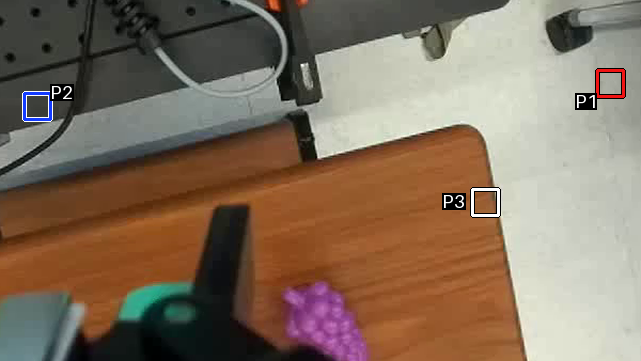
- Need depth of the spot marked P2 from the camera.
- 22.2 in
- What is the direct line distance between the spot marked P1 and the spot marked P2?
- 46.4 in
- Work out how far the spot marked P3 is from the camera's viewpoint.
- 22.7 in
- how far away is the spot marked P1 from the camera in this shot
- 57.6 in
